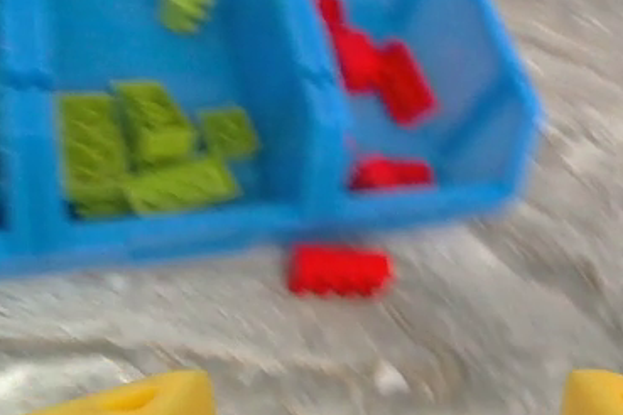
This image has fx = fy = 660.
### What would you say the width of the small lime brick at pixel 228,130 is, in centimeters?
Probably around 3 cm.

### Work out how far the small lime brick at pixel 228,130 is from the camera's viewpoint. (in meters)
Roughly 0.45 m.

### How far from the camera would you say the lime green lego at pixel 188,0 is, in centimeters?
Somewhere near 48 cm.

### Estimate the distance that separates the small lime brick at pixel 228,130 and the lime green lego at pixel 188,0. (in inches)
Somewhere around 4 in.

